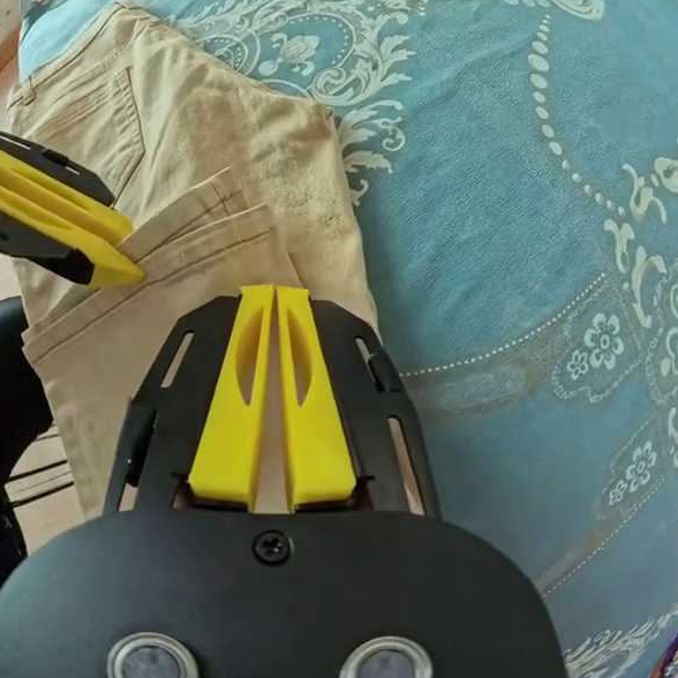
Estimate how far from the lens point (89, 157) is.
7.5 in.
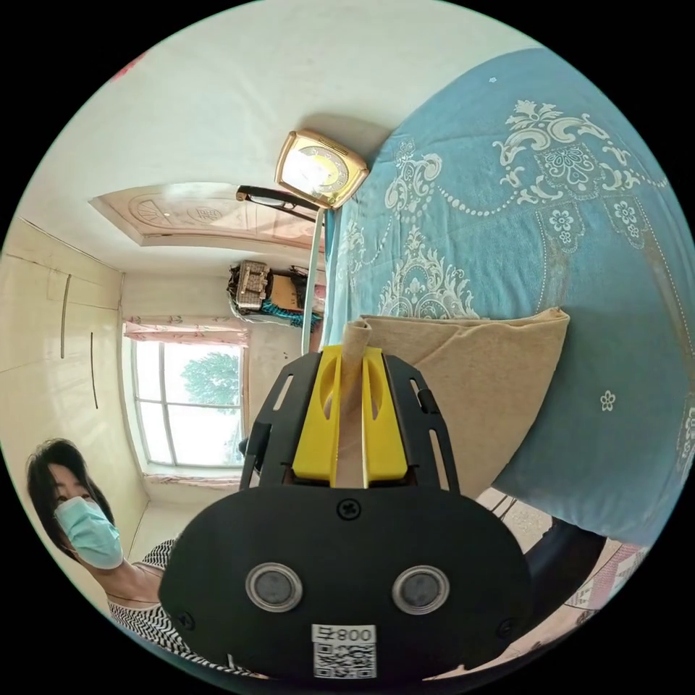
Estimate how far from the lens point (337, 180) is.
25.4 in.
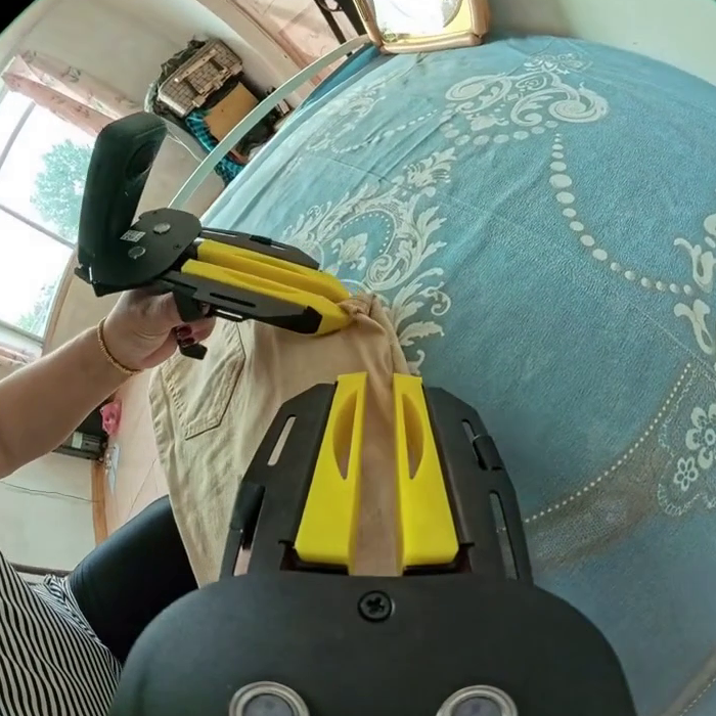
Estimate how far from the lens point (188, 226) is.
7.0 in.
